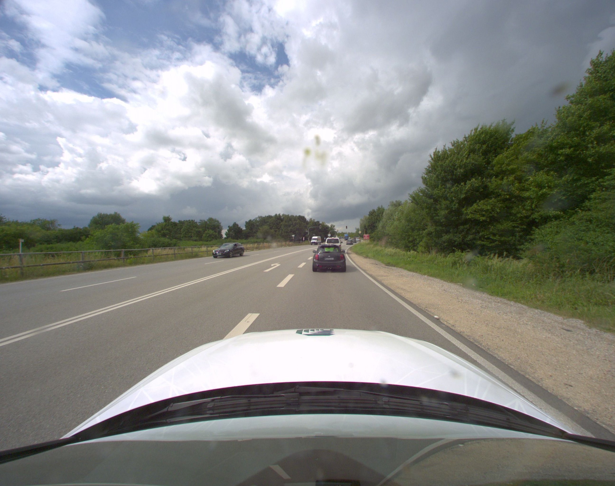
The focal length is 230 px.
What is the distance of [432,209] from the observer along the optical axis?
661 inches

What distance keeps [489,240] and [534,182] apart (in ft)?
13.5

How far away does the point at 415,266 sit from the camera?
1371 centimetres

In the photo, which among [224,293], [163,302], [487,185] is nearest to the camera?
[163,302]

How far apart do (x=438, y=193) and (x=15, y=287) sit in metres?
21.8

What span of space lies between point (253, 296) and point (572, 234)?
12085 millimetres

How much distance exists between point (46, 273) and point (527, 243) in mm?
25294

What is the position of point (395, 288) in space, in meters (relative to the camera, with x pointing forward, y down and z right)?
(7.78, 1.57, 2.85)

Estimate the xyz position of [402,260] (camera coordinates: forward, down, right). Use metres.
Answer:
(16.57, 1.37, 6.51)

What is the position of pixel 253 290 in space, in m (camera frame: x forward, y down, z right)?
(7.36, 1.54, -1.88)

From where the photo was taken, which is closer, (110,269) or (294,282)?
(294,282)

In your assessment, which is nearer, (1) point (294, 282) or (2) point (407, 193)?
(1) point (294, 282)

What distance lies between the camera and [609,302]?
17.7ft

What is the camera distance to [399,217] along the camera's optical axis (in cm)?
3101

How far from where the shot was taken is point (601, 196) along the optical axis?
930cm

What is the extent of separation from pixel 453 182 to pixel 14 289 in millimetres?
22749

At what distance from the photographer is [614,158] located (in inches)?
409

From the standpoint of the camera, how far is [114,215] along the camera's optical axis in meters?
60.9

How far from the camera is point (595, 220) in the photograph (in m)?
8.65

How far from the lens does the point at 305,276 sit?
1032 centimetres

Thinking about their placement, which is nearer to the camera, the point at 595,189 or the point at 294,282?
the point at 294,282

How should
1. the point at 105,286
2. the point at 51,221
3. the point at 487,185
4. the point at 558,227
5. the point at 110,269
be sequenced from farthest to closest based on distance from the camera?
the point at 51,221 → the point at 487,185 → the point at 110,269 → the point at 558,227 → the point at 105,286

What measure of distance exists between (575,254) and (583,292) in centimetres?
200
